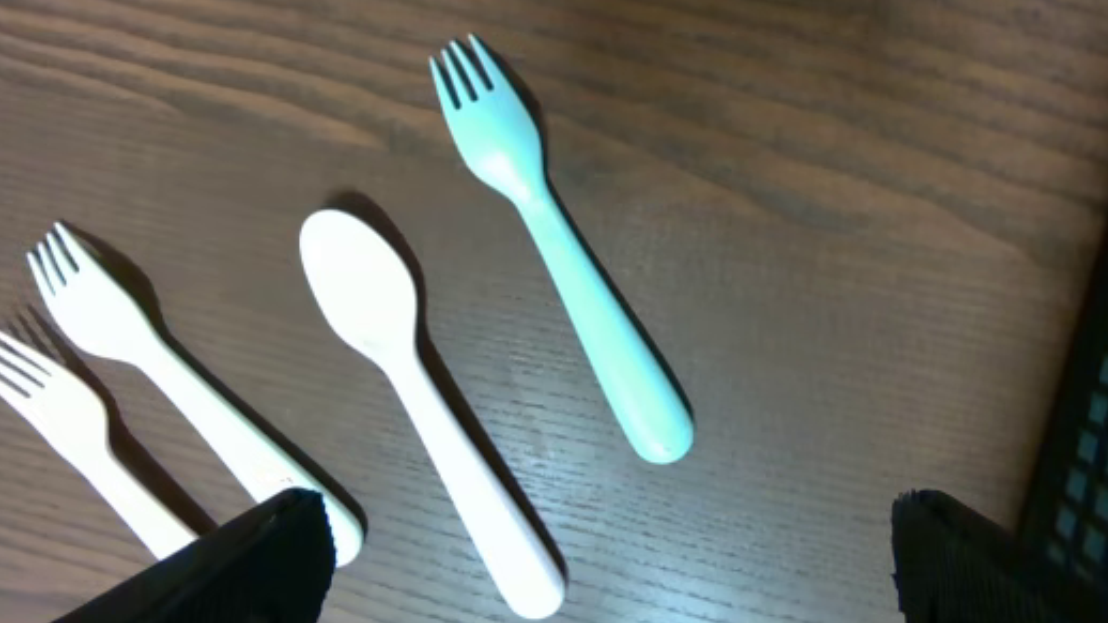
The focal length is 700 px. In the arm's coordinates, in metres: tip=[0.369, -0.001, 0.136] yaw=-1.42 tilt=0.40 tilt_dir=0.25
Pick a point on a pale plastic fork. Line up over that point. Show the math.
Pale plastic fork: at (493, 127)
Where the gripper would land: (615, 356)
Error right in the picture ≈ -0.041 m
Error up in the picture ≈ 0.076 m
Picture right, in the arm's axes = (cos(yaw), sin(yaw)) = (cos(-1.42), sin(-1.42)) = (0.150, -0.989)
Picture up, in the arm's axes = (-sin(yaw), cos(yaw)) = (0.989, 0.150)
Move = error right × picture right + error up × picture up = -0.041 × (0.150, -0.989) + 0.076 × (0.989, 0.150) = (0.069, 0.052) m
Target = tip + move = (0.369, -0.001) + (0.069, 0.052) = (0.438, 0.051) m
Length of the move = √(0.069² + 0.052²) = 0.086 m
Lined up before the move (within 0.02 m)? 0.086 ≥ 0.02, so no
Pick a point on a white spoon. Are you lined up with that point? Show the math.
White spoon: at (354, 266)
Where the gripper would land: (615, 356)
Error right in the picture ≈ -0.089 m
Error up in the picture ≈ 0.030 m
Picture right, in the arm's axes = (cos(yaw), sin(yaw)) = (cos(-1.42), sin(-1.42)) = (0.150, -0.989)
Picture up, in the arm's axes = (-sin(yaw), cos(yaw)) = (0.989, 0.150)
Move = error right × picture right + error up × picture up = -0.089 × (0.150, -0.989) + 0.030 × (0.989, 0.150) = (0.016, 0.093) m
Target = tip + move = (0.369, -0.001) + (0.016, 0.093) = (0.385, 0.092) m
Length of the move = √(0.016² + 0.093²) = 0.094 m
Lined up (within 0.02 m)? 0.094 ≥ 0.02, so no
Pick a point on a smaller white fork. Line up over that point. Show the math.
Smaller white fork: at (41, 388)
Where the gripper would land: (615, 356)
Error right in the picture ≈ -0.209 m
Error up in the picture ≈ -0.016 m
Picture right, in the arm's axes = (cos(yaw), sin(yaw)) = (cos(-1.42), sin(-1.42)) = (0.150, -0.989)
Picture up, in the arm's axes = (-sin(yaw), cos(yaw)) = (0.989, 0.150)
Move = error right × picture right + error up × picture up = -0.209 × (0.150, -0.989) + (-0.016) × (0.989, 0.150) = (-0.047, 0.204) m
Target = tip + move = (0.369, -0.001) + (-0.047, 0.204) = (0.322, 0.203) m
Length of the move = √((-0.047)² + 0.204²) = 0.209 m
Lined up before the move (within 0.02 m)? 0.209 ≥ 0.02, so no
